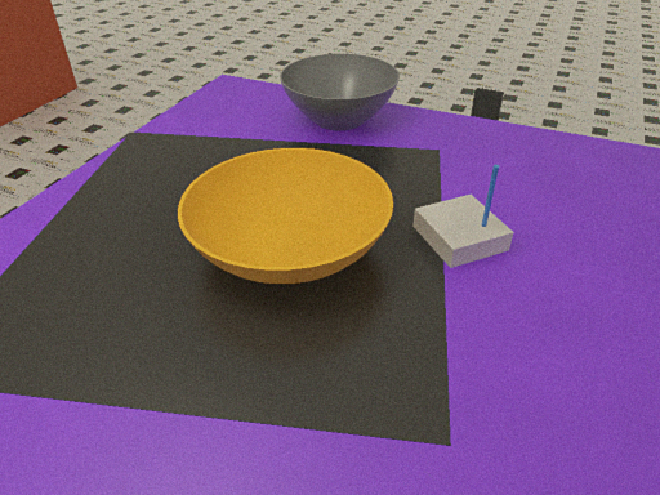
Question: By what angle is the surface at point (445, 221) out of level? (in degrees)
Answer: 0

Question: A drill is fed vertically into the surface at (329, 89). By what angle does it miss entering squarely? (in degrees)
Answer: 49

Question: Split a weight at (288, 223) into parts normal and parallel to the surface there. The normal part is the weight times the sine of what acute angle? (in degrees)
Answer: 89

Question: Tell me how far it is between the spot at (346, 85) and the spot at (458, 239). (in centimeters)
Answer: 32

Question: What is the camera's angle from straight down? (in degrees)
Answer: 51

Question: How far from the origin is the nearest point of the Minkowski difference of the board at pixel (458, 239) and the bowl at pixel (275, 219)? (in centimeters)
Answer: 4

